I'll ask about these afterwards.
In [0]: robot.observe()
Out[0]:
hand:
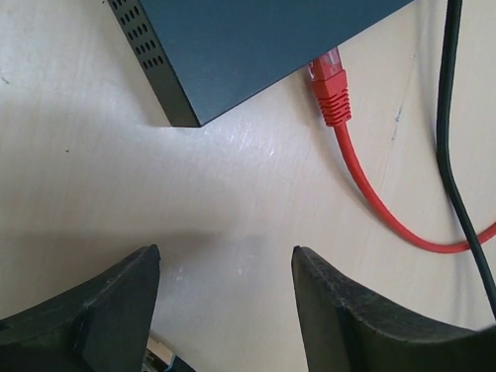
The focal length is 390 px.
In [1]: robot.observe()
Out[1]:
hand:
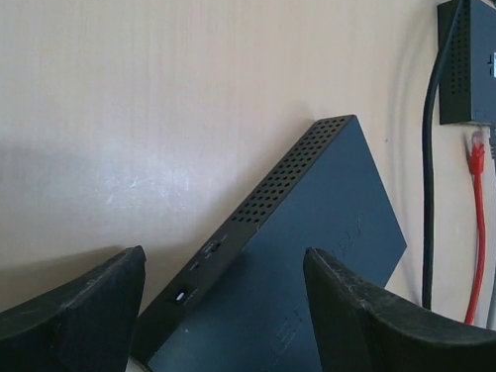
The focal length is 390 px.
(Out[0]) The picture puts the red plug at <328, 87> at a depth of 0.169m.
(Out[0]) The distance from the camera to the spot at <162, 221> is 0.152m.
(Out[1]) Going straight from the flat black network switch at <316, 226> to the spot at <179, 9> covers 0.115m.
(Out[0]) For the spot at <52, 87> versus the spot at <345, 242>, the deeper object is the spot at <345, 242>.
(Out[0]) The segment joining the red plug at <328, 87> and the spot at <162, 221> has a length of 0.089m.
